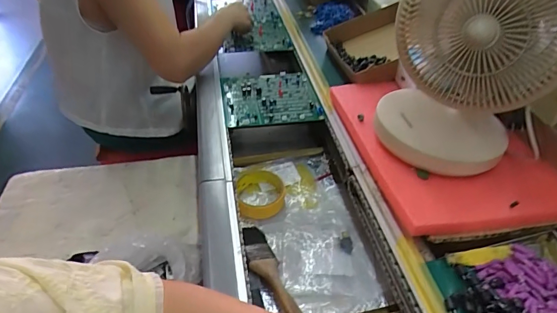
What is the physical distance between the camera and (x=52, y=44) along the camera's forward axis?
2.728ft

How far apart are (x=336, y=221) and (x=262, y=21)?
0.53 metres

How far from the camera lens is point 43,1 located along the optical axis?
825mm

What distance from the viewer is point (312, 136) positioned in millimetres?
797

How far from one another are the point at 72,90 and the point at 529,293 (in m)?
0.89

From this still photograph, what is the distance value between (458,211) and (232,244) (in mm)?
291

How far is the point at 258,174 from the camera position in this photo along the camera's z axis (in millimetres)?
682

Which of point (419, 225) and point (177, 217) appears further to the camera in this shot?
point (177, 217)

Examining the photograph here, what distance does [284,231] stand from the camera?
624mm

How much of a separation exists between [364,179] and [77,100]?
2.147 feet

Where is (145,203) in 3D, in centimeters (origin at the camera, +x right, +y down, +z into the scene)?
(-28.4, 9.9, 84.7)

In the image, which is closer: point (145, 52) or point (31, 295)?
point (31, 295)

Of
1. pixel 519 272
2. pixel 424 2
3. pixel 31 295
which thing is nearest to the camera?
pixel 31 295

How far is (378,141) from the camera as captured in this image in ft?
1.97

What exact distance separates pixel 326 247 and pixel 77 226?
0.52 meters

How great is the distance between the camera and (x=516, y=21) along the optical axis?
444 millimetres

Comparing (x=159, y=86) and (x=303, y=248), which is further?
(x=159, y=86)

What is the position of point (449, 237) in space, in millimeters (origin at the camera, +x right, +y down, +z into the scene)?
(214, 101, 495)

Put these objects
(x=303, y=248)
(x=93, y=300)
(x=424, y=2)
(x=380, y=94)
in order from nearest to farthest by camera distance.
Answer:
(x=93, y=300) < (x=424, y=2) < (x=303, y=248) < (x=380, y=94)

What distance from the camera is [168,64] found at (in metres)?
0.78

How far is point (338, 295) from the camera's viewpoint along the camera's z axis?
0.53 m

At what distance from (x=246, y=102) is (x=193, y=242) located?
282mm

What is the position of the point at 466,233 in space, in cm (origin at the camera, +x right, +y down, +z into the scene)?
(23.6, 9.7, 49.9)
